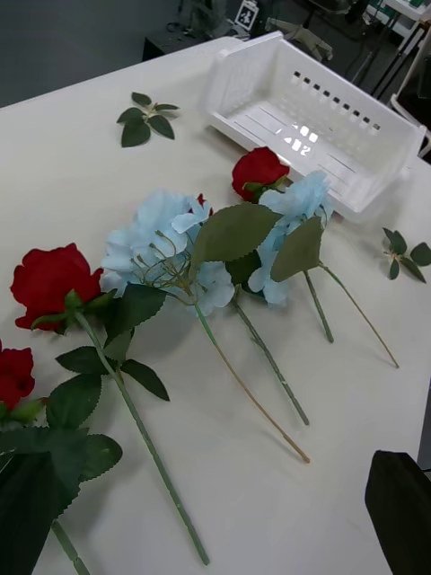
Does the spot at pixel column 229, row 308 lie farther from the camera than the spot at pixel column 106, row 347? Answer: yes
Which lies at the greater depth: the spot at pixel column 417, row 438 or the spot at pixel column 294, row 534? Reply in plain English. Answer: The spot at pixel column 417, row 438 is the more distant one.
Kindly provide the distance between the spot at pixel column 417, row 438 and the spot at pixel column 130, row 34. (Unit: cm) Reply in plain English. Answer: Estimated: 289.2 centimetres.
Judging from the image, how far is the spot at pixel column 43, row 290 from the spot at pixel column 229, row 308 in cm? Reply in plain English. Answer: That's roughly 21.5 centimetres.
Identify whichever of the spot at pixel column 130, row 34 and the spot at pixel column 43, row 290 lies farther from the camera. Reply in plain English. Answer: The spot at pixel column 130, row 34.
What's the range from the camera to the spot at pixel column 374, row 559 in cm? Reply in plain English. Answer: I'd estimate 33.6 centimetres.
